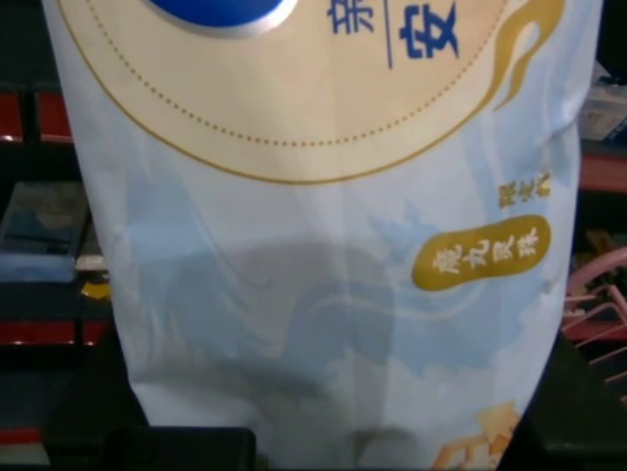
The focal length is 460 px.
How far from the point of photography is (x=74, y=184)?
2.524 ft

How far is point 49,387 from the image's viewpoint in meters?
0.961

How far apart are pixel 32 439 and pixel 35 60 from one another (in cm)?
87.7

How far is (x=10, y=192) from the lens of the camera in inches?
29.56

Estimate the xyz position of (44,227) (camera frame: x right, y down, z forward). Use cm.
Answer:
(-43.2, -1.2, 69.9)

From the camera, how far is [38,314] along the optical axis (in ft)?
2.172

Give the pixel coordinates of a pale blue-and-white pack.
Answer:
[322, 258]

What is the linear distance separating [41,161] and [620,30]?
102.5cm

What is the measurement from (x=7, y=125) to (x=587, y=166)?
59.5 centimetres

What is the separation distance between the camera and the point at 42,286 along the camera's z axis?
68.3cm

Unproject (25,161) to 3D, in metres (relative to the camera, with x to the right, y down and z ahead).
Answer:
(-0.484, -0.123, 0.730)

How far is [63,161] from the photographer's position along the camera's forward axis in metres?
0.748

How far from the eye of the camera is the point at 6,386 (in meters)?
0.937

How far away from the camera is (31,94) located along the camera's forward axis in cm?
36.0
